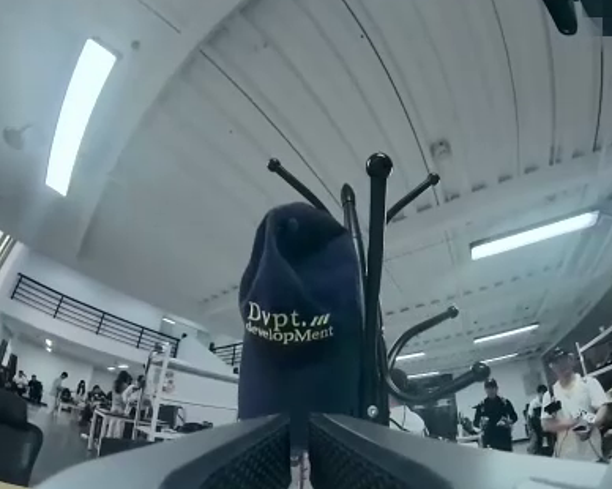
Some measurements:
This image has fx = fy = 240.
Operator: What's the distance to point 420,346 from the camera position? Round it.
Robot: I'd say 436 centimeters.
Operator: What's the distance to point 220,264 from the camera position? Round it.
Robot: I'd say 260 centimeters.
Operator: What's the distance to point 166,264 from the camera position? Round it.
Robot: I'd say 258 centimeters.
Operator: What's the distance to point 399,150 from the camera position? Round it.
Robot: I'd say 159 centimeters.
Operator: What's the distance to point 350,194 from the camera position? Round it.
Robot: I'd say 47 centimeters.
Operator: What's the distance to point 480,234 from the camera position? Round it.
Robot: I'd say 213 centimeters.
